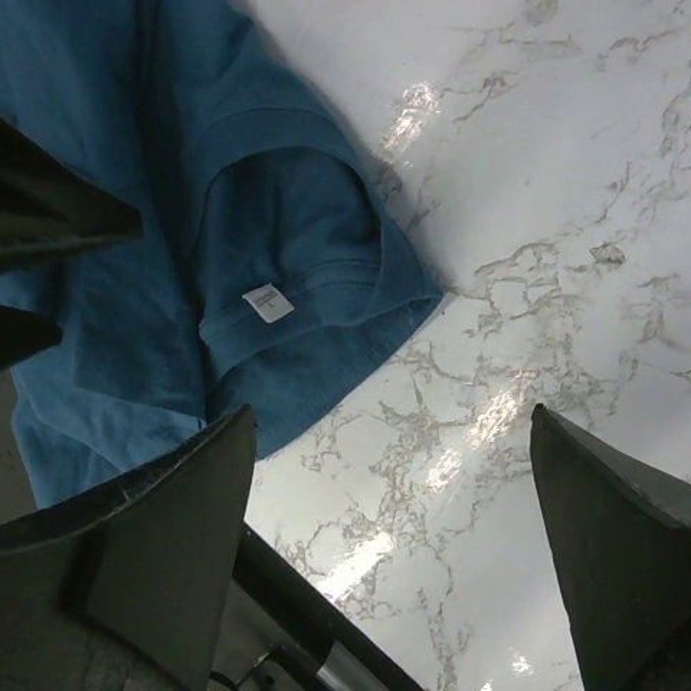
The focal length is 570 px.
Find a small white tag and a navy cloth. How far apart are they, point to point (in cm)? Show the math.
Small white tag: at (268, 301), depth ≈ 25.5 cm
Navy cloth: at (157, 100), depth ≈ 25.4 cm
Gap across the image ≈ 10.5 cm
Depth gap = 25.5 − 25.4 = 0.1 cm
Straight-line distance = √(gap across the image² + depth gap²) = √(10.5² + 0.1²) = 10.5 cm
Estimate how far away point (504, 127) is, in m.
0.221
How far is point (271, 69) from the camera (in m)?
0.235
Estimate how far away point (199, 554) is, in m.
0.106
